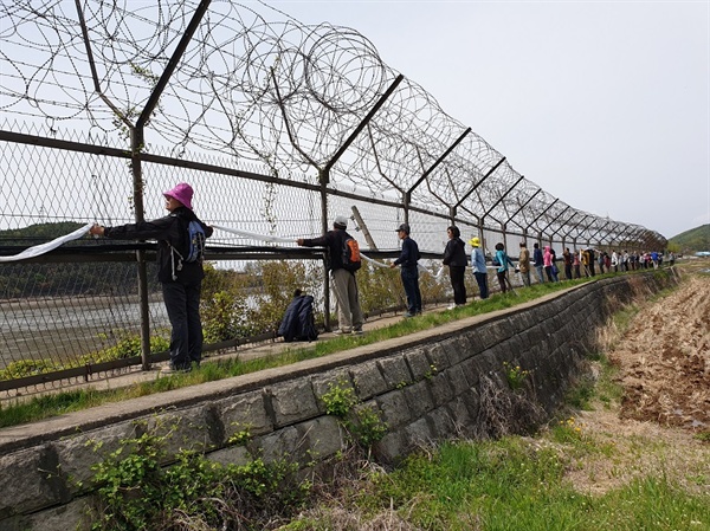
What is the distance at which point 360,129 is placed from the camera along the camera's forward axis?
7.63 meters

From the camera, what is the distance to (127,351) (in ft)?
16.6

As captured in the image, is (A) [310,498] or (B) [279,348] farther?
(B) [279,348]

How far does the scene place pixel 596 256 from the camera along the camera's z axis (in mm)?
36250

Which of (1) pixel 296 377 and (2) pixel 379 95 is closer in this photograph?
(1) pixel 296 377

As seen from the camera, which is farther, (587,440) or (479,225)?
(479,225)

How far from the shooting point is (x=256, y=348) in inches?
247

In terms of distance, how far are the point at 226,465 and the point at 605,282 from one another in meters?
18.2

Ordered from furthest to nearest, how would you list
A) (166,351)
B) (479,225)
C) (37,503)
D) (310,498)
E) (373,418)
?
(479,225)
(166,351)
(373,418)
(310,498)
(37,503)

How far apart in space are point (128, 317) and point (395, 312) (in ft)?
18.7

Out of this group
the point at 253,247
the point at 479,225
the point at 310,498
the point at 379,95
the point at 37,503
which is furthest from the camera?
the point at 479,225

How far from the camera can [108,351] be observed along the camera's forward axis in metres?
4.89

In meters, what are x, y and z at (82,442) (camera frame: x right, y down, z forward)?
(-1.21, 0.79, 2.78)

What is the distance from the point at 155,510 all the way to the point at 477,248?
9.58 meters

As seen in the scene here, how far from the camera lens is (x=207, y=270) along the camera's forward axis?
636 cm

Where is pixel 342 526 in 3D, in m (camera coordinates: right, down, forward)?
(-0.06, 1.33, 3.19)

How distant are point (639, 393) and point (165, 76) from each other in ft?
24.2

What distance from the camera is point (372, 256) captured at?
9195 millimetres

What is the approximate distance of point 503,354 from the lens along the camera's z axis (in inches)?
279

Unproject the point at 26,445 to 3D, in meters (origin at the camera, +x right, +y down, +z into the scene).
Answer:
(-1.39, 0.76, 2.66)

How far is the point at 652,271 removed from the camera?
30562mm

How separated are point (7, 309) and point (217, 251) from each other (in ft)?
6.24

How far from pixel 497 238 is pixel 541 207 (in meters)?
5.71
